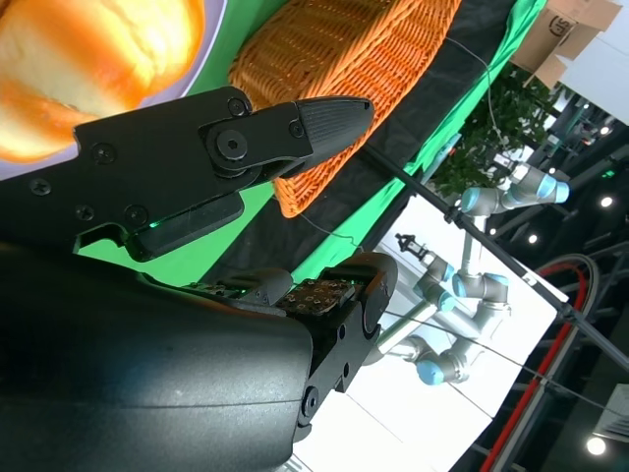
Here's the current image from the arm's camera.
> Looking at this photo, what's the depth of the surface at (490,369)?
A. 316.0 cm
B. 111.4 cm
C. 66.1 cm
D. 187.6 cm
D.
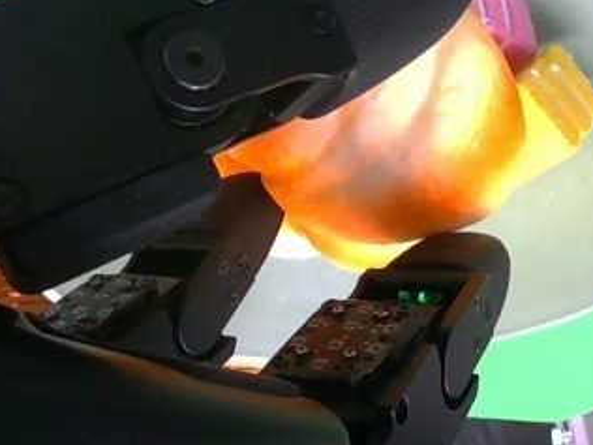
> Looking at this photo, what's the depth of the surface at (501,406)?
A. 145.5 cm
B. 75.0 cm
B.
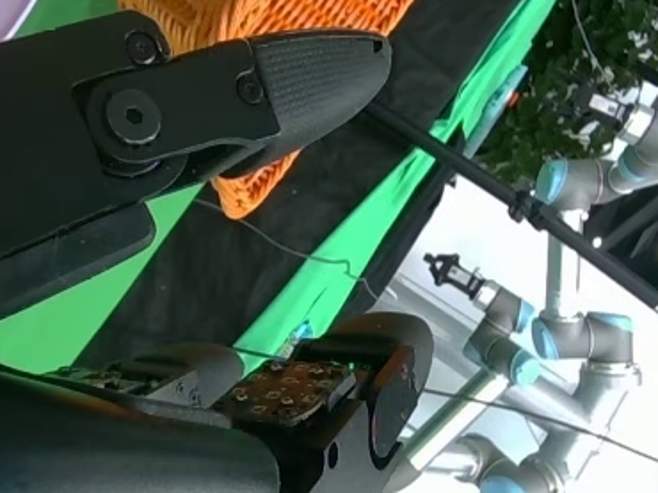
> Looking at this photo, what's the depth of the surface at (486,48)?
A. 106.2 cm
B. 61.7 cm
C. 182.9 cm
A.
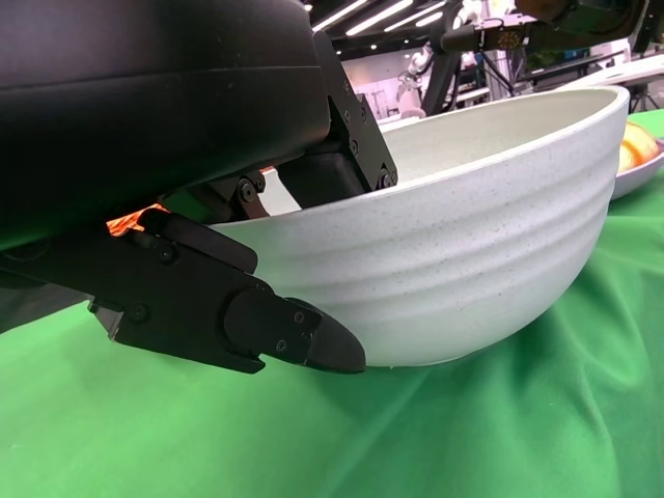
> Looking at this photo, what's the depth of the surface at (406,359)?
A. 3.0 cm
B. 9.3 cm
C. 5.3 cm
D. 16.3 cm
D.
